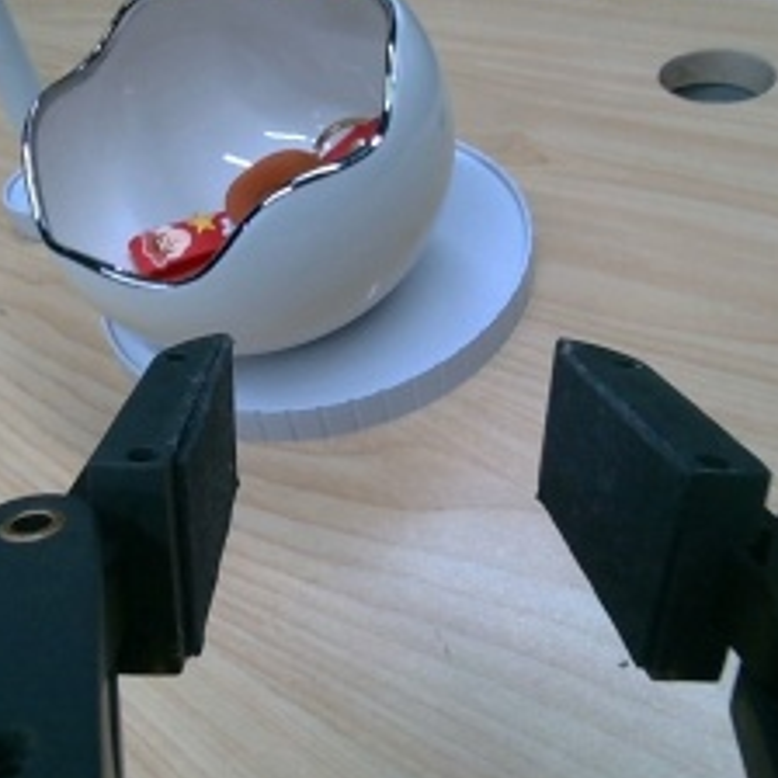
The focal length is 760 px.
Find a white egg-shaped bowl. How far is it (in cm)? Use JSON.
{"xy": [241, 60], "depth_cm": 27.5}
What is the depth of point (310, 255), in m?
0.198
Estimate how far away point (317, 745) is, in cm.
18.4
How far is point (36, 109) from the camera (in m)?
0.245
